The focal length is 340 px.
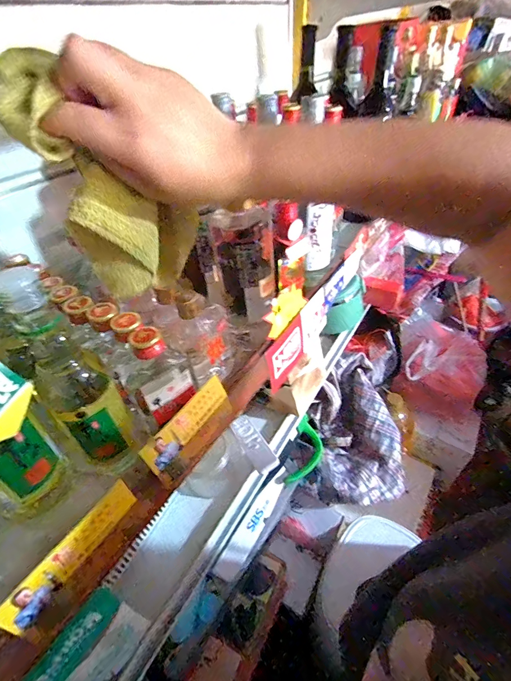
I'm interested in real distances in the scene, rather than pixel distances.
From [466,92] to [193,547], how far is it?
170.1 centimetres

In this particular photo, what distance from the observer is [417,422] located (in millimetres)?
1138

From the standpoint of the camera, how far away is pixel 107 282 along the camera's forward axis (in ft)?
0.998

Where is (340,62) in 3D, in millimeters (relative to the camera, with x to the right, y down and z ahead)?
(157, -516, 638)

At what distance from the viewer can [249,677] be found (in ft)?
2.160

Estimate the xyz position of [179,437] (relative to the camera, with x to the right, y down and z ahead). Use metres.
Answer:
(-0.076, 0.096, 0.342)

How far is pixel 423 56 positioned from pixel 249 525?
1.298 metres

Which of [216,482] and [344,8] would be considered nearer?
[216,482]

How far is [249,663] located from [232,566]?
0.222 m

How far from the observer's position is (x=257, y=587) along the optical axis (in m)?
0.766

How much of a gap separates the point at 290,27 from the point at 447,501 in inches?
49.87

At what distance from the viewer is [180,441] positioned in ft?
1.128

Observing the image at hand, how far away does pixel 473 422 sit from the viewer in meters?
1.112

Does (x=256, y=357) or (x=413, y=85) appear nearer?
(x=256, y=357)

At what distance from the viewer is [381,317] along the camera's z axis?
1029 millimetres

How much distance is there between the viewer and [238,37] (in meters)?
0.698

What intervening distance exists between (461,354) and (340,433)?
0.529 meters

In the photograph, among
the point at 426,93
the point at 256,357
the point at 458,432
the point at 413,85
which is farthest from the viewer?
the point at 458,432

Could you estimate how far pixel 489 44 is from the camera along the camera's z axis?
1523mm

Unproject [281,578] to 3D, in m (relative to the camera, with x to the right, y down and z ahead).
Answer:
(0.060, 0.547, 0.792)

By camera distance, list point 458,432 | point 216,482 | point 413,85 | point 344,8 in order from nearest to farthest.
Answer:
point 216,482 < point 344,8 < point 413,85 < point 458,432

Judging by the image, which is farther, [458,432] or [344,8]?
[458,432]

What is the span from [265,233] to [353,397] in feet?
2.041
